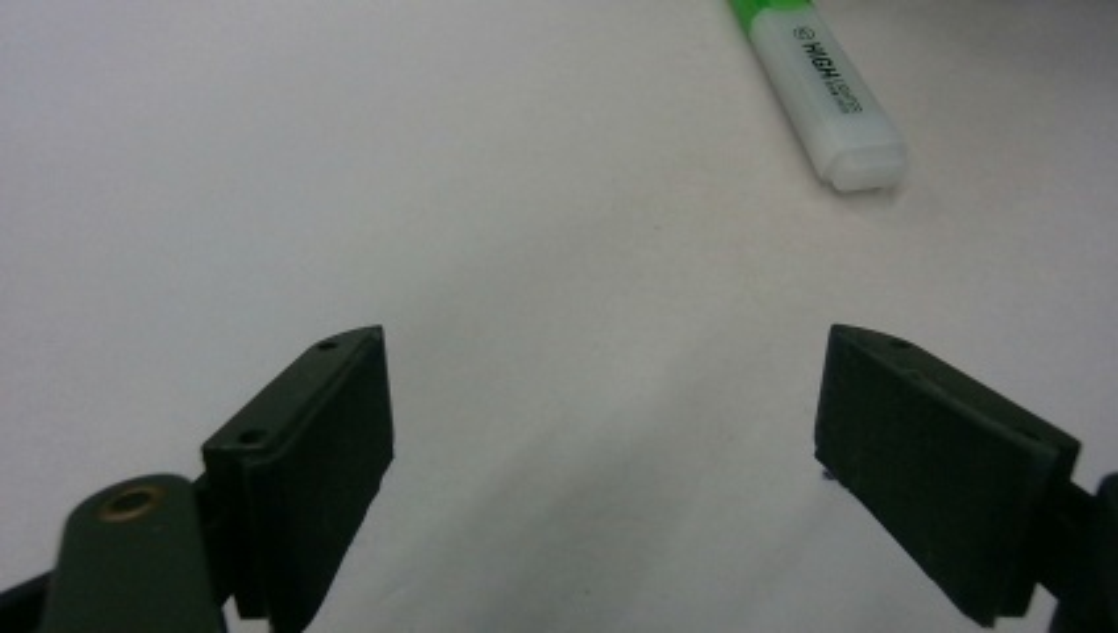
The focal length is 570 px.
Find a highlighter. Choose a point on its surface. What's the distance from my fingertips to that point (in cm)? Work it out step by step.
Where the fingertips would meet: at (608, 354), depth ≈ 11.4 cm
Highlighter: at (821, 85), depth ≈ 18.8 cm
Ahead = object depth - fingertip depth = 18.8 - 11.4 = 7.4 cm
Right of the fingertips ≈ 7.7 cm
Down from the fingertips ≈ -8.4 cm
Total distance = √(ahead² + right² + down²) = √(7.4² + 7.7² + (-8.4)²) = 13.6 cm
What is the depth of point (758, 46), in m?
0.21
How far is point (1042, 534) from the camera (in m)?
0.06
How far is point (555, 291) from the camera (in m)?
0.17
